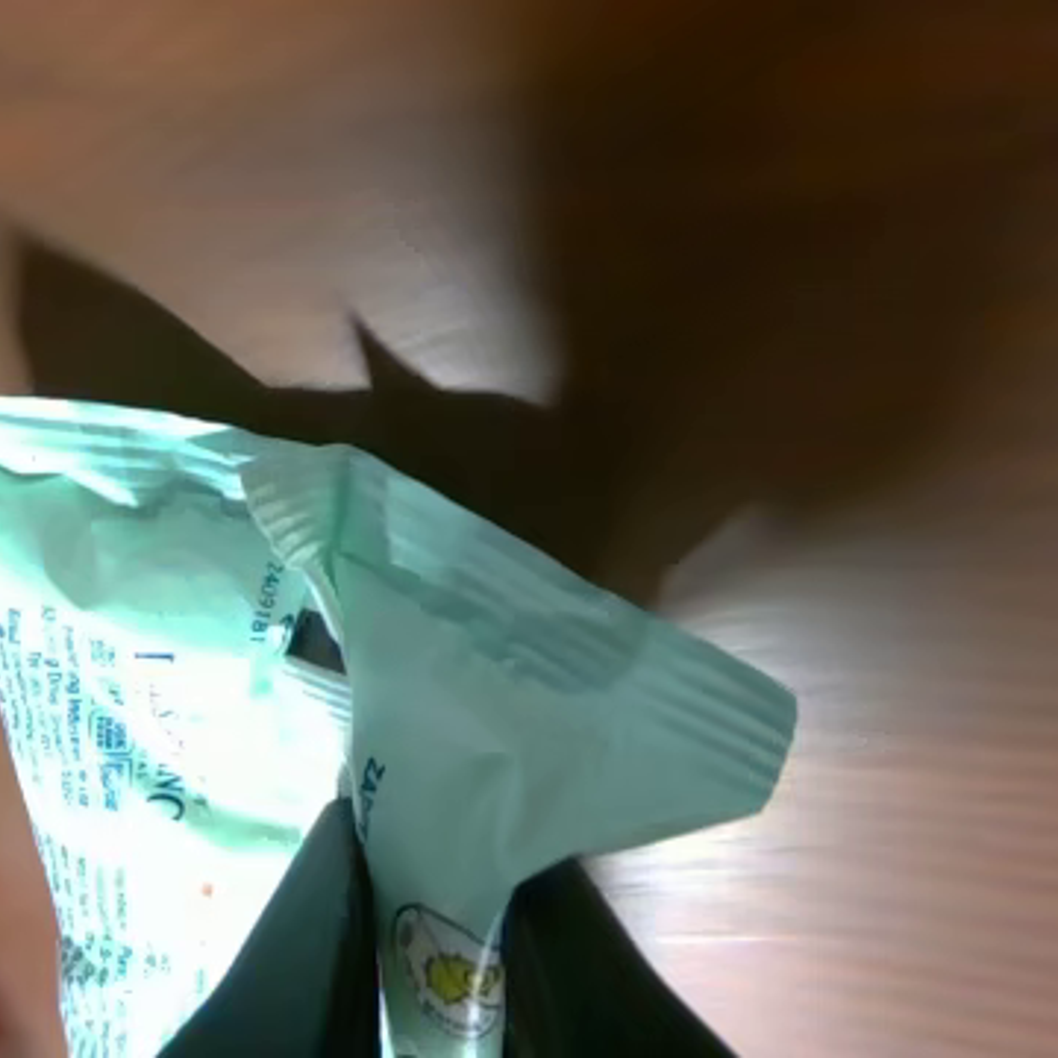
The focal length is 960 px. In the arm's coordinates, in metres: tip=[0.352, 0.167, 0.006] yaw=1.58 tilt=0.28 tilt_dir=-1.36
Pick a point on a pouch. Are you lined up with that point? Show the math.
Pouch: pixel (168, 733)
Where the gripper would land: (453, 756)
Offset right in the image ≈ -0.025 m
Offset up in the image ≈ 0.013 m
Image right, in the arm's axes = (cos(yaw), sin(yaw)) = (cos(1.58), sin(1.58)) = (-0.009, 1.000)
Image up, in the arm's axes = (-sin(yaw), cos(yaw)) = (-1.000, -0.009)
Move = offset right × image right + offset up × image up = -0.025 × (-0.009, 1.000) + 0.013 × (-1.000, -0.009) = (-0.013, -0.025) m
Target = tip + move = (0.352, 0.167) + (-0.013, -0.025) = (0.339, 0.142) m
Distance to move = √((-0.013)² + (-0.025)²) = 0.028 m
Lined up (within 0.02 m)? 0.028 ≥ 0.02, so no
